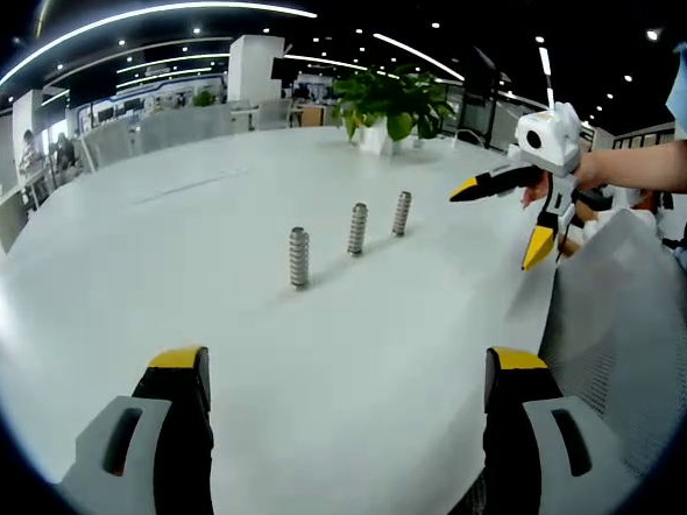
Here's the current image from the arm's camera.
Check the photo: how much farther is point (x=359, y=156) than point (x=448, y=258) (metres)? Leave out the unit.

0.376

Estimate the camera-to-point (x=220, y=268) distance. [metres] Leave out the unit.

0.235

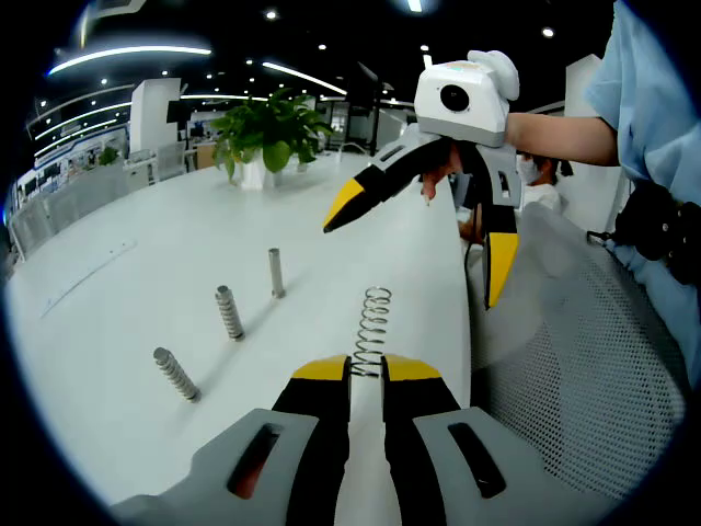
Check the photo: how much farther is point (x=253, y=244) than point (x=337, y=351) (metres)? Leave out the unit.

0.148

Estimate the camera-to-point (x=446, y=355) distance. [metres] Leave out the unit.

0.206

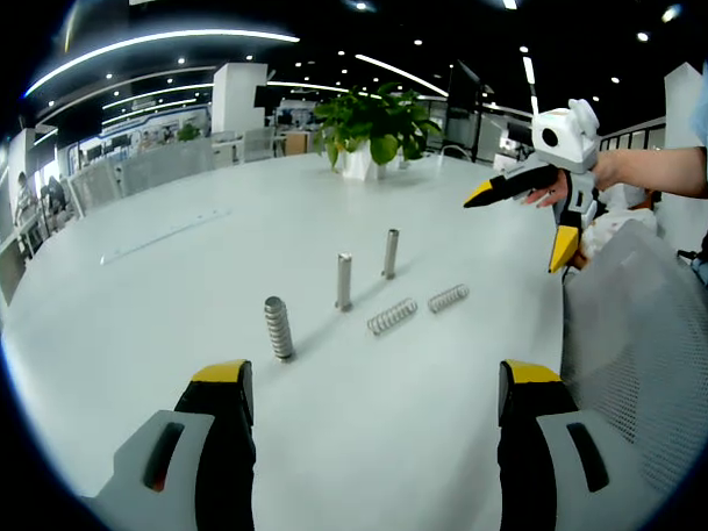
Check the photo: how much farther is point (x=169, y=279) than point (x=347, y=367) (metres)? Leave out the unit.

0.075

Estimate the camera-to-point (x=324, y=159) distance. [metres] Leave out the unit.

1.044

